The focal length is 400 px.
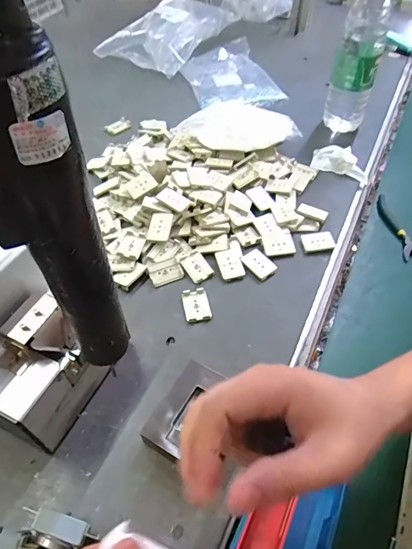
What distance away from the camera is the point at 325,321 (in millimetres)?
490

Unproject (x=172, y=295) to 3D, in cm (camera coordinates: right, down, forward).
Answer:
(-3.8, 2.4, 44.9)

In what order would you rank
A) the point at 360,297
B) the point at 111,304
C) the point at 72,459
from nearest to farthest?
the point at 111,304 < the point at 72,459 < the point at 360,297

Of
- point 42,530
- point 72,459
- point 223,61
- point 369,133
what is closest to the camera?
point 42,530

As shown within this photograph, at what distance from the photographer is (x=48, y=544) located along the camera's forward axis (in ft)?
0.922

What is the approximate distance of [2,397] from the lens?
29.8 centimetres

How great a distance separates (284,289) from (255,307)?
4.2 cm

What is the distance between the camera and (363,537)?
0.334 meters

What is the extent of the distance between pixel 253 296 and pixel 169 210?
0.478 feet

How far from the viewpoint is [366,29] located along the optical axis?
0.566 m

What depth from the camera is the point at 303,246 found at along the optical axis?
49.3cm

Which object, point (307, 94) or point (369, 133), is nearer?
point (369, 133)

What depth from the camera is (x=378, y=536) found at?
0.334m

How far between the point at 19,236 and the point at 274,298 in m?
0.313

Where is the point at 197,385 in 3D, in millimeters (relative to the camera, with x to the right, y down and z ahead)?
(-7, 99, 359)

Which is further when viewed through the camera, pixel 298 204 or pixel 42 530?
pixel 298 204

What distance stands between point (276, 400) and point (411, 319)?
33.4cm

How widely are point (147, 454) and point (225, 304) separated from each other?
0.172 meters

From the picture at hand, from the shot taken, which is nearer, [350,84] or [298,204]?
[298,204]

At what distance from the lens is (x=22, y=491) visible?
1.070 ft

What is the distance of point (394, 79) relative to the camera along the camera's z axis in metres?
0.873

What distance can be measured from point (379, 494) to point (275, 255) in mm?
260

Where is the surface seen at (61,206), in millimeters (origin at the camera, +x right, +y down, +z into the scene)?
(-65, -31, 180)
